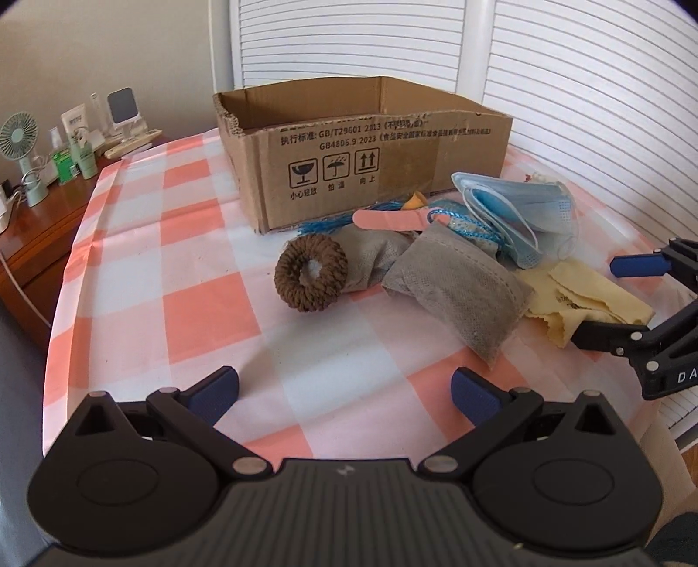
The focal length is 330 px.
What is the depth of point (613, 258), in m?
0.223
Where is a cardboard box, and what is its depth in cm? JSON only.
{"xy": [313, 148], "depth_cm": 19.5}
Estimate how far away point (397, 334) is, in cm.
17.2
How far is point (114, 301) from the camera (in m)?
0.181
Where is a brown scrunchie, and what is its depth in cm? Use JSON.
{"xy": [316, 296], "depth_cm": 16.3}
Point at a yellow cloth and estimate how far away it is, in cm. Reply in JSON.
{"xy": [573, 294], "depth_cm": 18.5}
